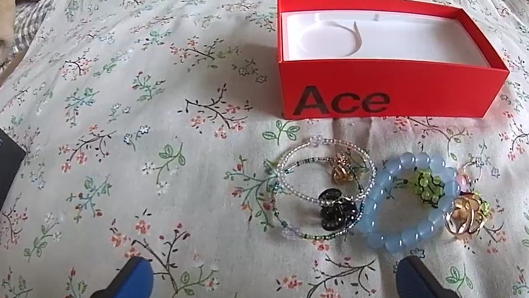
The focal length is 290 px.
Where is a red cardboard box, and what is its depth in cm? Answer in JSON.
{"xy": [418, 71], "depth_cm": 16.5}
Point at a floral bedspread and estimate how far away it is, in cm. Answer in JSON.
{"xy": [139, 103], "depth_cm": 23.1}
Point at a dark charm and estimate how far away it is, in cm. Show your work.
Pixel: (337, 215)
Edges: (337, 189), (339, 230)
Apparent size = sqrt((339 - 337)**2 + (230 - 189)**2) = 41 px
Actual size ~ 2.5 cm
Depth = focal length * actual size / apparent size = 290 * 2.5 / 41 = 17.7 cm
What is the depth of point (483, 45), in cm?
17.5
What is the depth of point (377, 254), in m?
0.163
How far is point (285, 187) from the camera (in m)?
0.188
